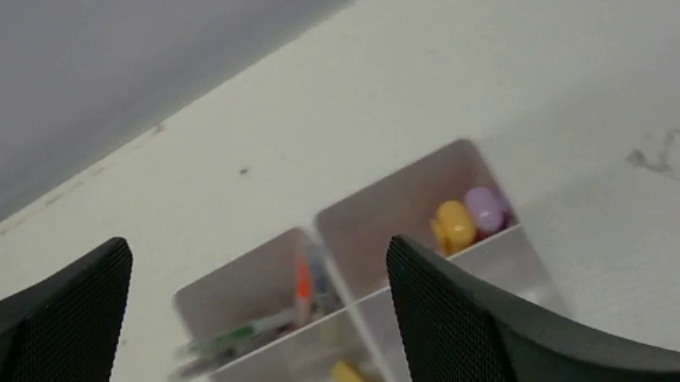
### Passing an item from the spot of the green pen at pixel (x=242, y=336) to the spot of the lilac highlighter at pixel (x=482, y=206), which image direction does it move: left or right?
right

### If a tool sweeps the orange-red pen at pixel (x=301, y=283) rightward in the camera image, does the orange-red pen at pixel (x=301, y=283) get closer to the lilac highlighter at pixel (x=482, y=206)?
yes

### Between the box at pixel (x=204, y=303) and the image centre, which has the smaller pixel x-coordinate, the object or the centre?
the object

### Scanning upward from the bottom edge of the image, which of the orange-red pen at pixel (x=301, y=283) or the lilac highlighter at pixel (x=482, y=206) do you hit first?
the orange-red pen

